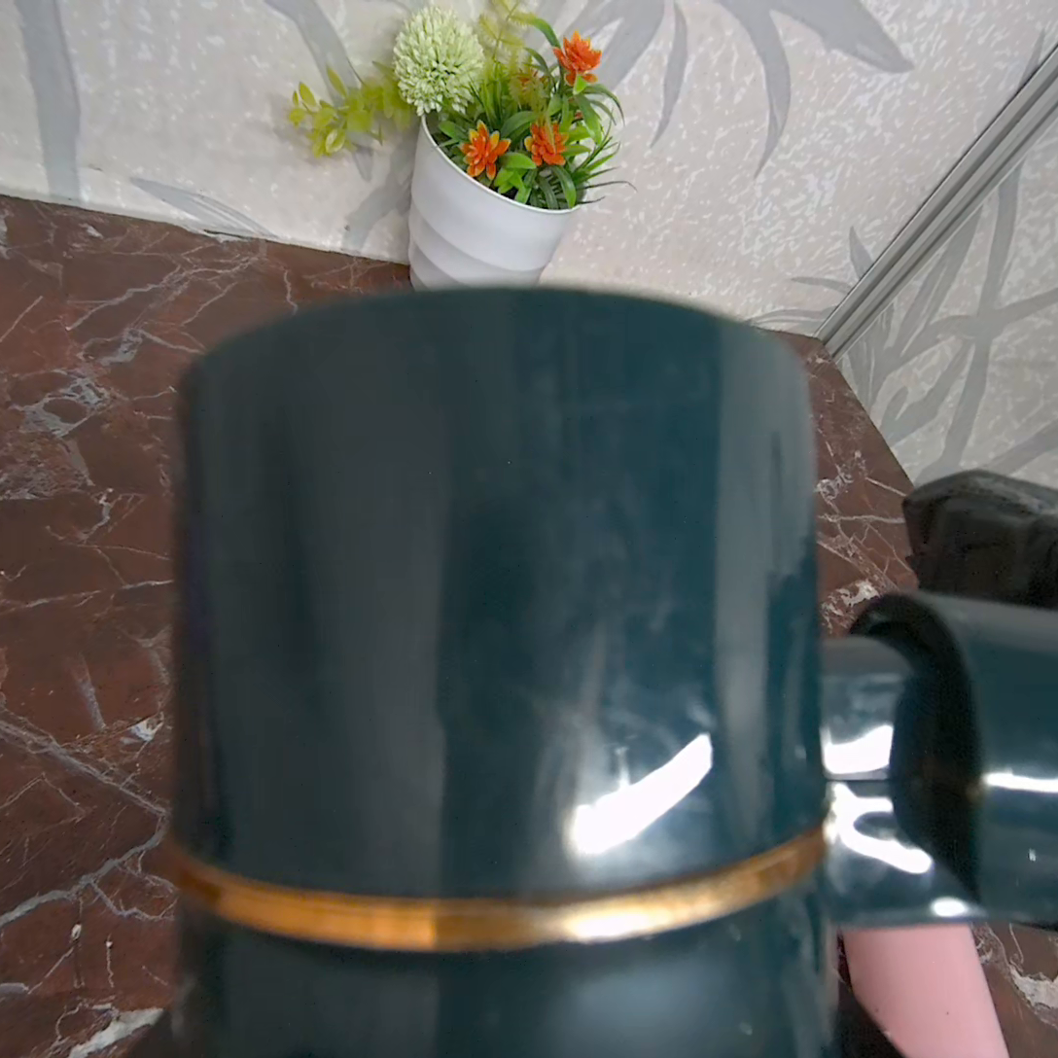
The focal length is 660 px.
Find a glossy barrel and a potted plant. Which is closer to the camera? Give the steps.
Glossy barrel: pixel (444, 593), depth ~ 4.5 cm
Potted plant: pixel (509, 111), depth ~ 43.7 cm
Comparison: 4.5 < 43.7
Closer: glossy barrel
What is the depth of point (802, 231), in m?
0.708
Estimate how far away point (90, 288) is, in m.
0.416
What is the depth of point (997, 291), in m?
0.691
